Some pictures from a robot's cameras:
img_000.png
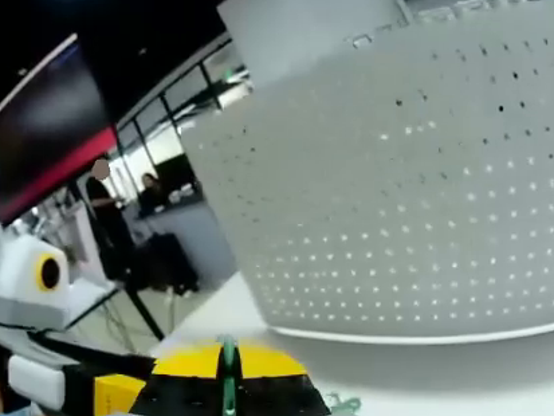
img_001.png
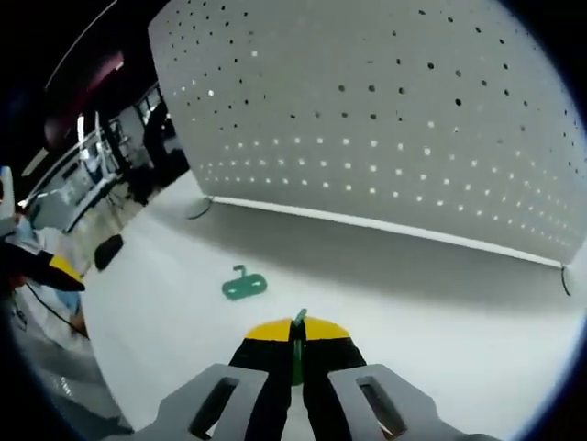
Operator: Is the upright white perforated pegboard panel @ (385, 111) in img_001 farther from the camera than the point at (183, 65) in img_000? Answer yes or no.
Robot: no
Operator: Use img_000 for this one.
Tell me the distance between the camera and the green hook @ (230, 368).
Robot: 3.9 inches
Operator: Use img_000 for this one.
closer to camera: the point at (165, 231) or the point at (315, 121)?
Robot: the point at (315, 121)
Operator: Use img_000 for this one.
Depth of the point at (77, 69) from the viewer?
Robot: 19.6 inches
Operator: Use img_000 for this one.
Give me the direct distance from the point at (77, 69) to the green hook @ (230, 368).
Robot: 28.6 inches
